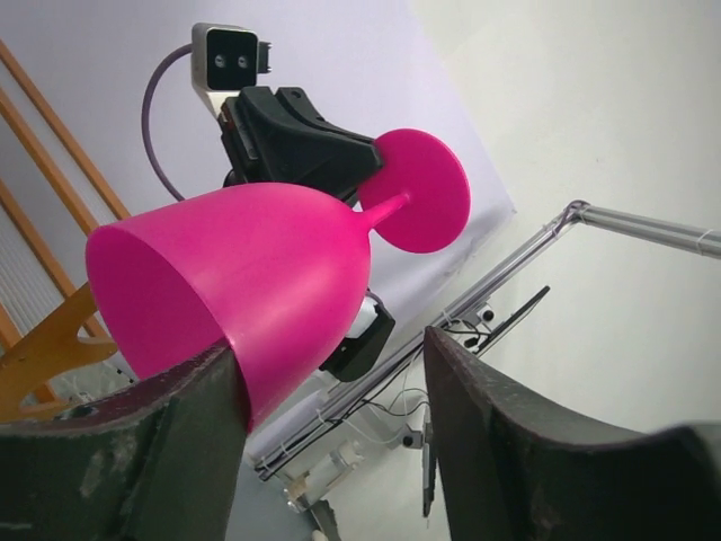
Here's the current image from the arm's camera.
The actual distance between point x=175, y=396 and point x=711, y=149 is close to 146.7 cm.
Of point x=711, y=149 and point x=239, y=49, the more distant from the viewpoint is point x=711, y=149.
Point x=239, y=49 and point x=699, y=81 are 123.0 cm apart.
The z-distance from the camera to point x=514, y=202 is 103.0 cm.
